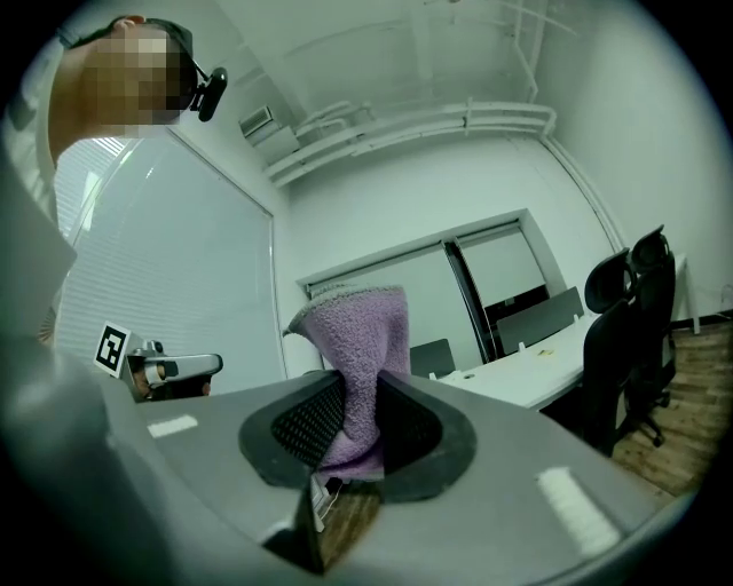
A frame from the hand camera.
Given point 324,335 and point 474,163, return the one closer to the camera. point 324,335
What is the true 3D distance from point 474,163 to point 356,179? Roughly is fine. 1.3 m
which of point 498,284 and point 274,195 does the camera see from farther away point 274,195
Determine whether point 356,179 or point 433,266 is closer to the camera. point 433,266
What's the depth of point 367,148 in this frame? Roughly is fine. 1.5 m
